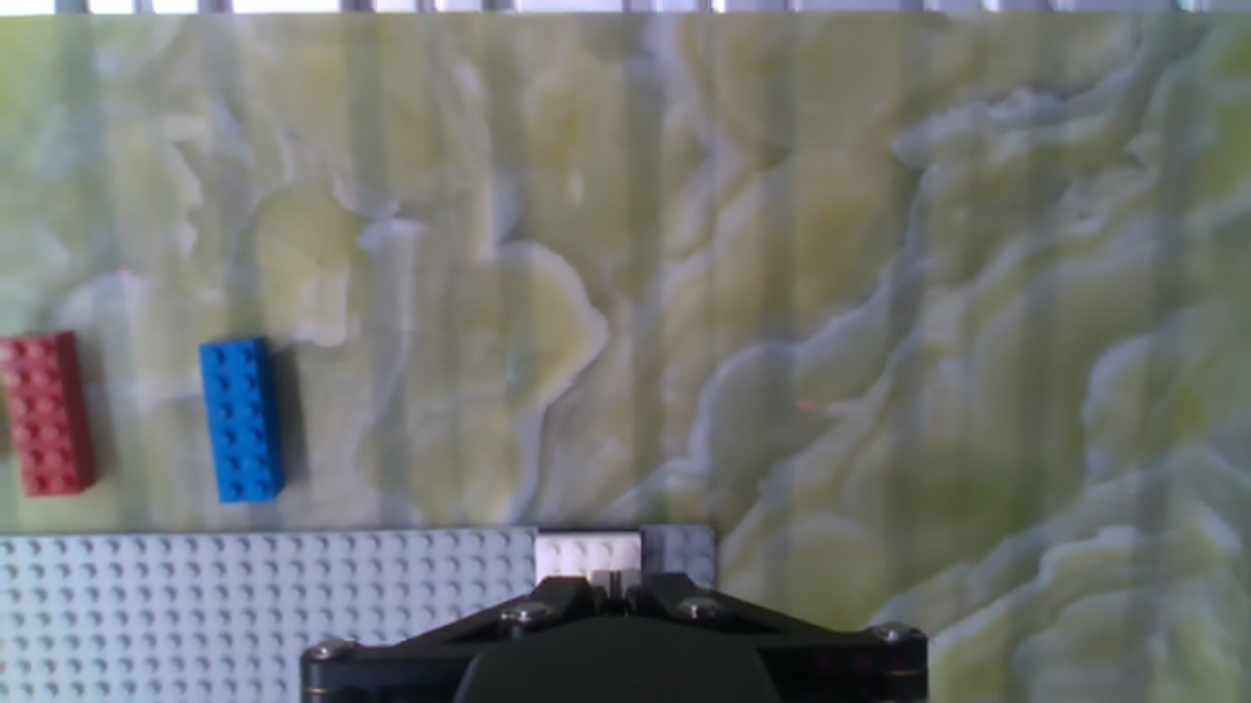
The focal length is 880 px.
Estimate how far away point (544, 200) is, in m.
0.260
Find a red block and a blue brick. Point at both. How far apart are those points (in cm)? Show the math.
Red block: at (36, 358), depth ≈ 25.2 cm
Blue brick: at (241, 407), depth ≈ 25.5 cm
Difference across the image ≈ 5.9 cm
Depth difference = 25.5 - 25.2 = 0.3 cm
Straight-line distance = sqrt(difference across the image^2 + depth difference^2) = sqrt(5.9^2 + 0.3^2) = 5.9 cm
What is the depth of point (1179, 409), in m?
0.277
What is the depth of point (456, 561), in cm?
27.5
